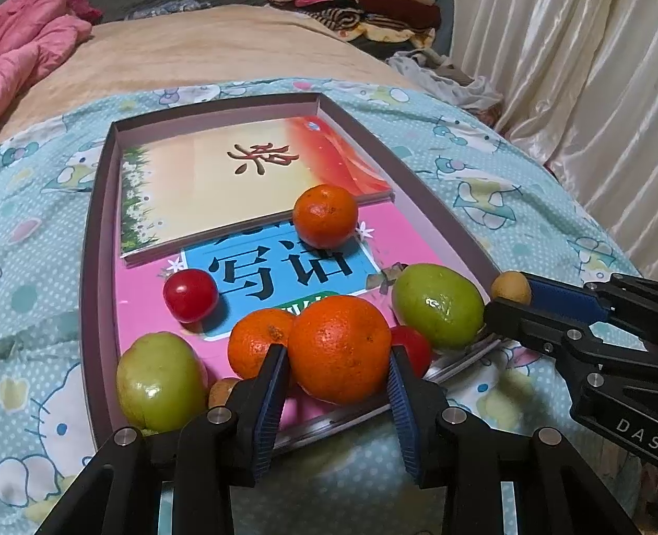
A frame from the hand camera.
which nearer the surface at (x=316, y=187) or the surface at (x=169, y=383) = the surface at (x=169, y=383)
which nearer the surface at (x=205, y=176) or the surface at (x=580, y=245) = the surface at (x=205, y=176)
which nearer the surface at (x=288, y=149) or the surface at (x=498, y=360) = the surface at (x=498, y=360)
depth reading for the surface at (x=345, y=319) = 11.3 cm
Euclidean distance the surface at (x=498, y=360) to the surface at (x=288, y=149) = 22.9 cm
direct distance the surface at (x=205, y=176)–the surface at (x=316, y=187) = 9.3 cm
